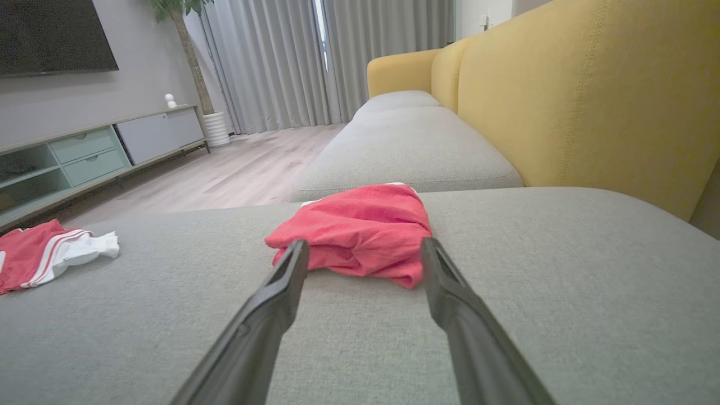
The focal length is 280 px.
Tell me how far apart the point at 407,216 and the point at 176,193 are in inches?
80.98

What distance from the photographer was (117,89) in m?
2.298

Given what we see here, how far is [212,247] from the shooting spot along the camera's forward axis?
14.22 inches

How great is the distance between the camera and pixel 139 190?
2.047m

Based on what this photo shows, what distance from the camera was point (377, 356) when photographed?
0.202 metres

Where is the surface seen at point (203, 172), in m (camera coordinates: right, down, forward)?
(-1.285, -0.428, 2.265)

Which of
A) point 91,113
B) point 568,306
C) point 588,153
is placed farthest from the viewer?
point 91,113

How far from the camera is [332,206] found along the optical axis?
304 mm

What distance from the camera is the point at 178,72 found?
9.646 ft

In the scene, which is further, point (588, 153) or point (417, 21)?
point (417, 21)

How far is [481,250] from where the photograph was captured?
29.1 centimetres

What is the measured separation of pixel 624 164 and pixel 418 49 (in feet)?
10.801

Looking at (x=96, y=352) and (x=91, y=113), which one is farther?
(x=91, y=113)

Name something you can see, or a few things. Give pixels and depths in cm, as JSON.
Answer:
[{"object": "jersey", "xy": [51, 253], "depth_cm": 37.1}, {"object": "red garment", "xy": [360, 231], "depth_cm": 24.8}, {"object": "low cabinet", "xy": [96, 149], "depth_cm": 182.9}]

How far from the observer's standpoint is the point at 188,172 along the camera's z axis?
2.330 meters

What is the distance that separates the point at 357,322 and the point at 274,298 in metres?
0.162

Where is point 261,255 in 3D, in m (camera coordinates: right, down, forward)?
(-0.117, 0.036, 0.326)

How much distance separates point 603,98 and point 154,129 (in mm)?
2854
